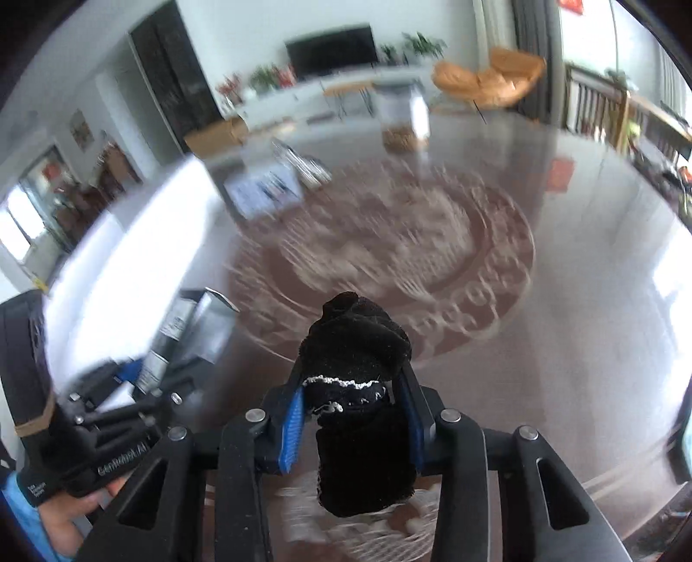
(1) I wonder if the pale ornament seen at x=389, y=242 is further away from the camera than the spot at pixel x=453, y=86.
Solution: no
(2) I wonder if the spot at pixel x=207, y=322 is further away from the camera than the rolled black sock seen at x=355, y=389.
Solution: yes
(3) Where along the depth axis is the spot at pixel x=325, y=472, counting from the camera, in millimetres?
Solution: Roughly 80 mm from the viewpoint.
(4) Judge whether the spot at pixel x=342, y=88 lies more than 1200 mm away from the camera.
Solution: yes
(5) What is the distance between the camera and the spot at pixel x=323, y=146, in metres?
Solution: Maybe 0.473 m.
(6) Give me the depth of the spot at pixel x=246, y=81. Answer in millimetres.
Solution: It's roughly 2031 mm from the lens.
